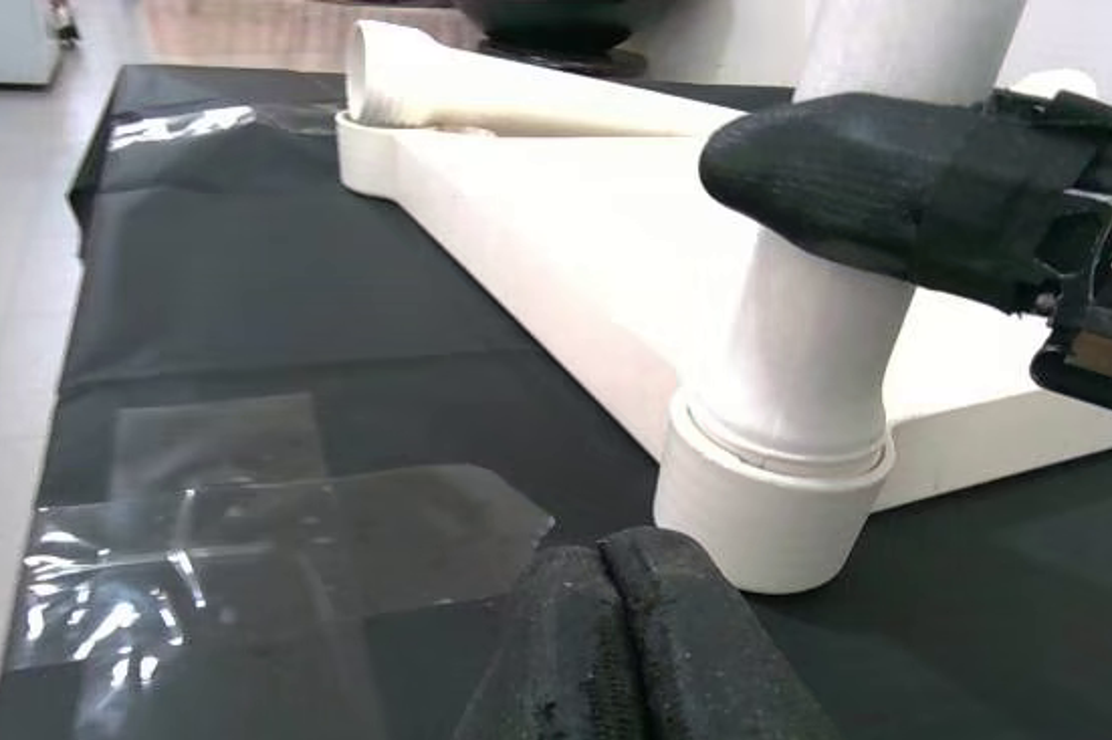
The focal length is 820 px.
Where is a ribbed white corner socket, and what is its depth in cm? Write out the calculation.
Pixel: (777, 533)
Edge pixels: (660, 479), (863, 524)
Size in the image = sqrt((863 - 660)**2 + (524 - 479)**2) = 208 px
Physical size ~ 4.6 cm
Depth = focal length * physical size / size in the image = 820 * 4.6 / 208 = 18.1 cm
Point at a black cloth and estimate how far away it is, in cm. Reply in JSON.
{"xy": [997, 650], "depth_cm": 18.6}
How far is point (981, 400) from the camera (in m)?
0.216
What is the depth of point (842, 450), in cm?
16.8
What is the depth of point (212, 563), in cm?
18.1
